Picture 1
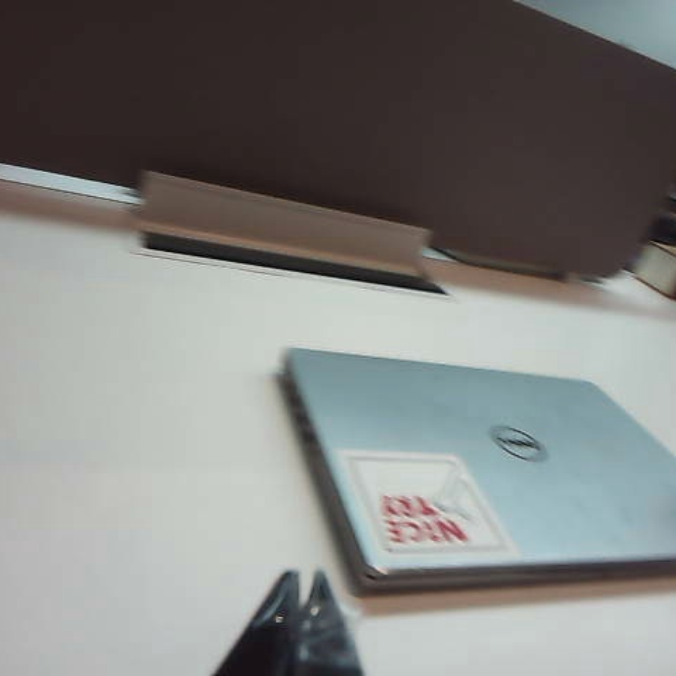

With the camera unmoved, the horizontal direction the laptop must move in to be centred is left.
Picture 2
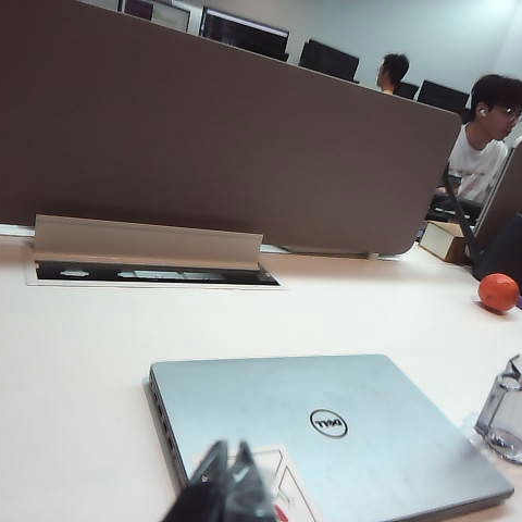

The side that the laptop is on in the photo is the right.
